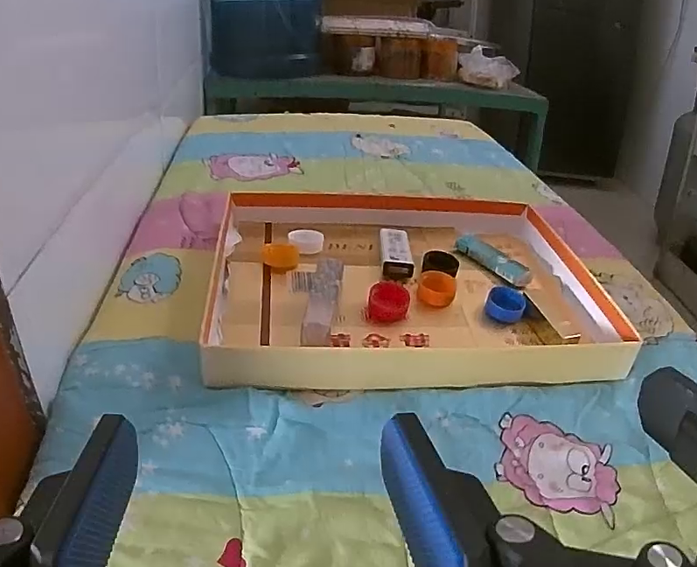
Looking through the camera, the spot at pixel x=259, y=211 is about 49.5 centimetres away.
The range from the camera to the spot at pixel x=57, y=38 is 28.6 centimetres.
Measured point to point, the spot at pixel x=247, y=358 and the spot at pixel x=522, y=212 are 34.6 centimetres apart.
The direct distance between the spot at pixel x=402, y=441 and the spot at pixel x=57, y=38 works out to 32.9 centimetres.
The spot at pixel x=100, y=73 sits 37.9 centimetres from the camera.
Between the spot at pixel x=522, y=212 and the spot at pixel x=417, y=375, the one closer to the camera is the spot at pixel x=417, y=375.
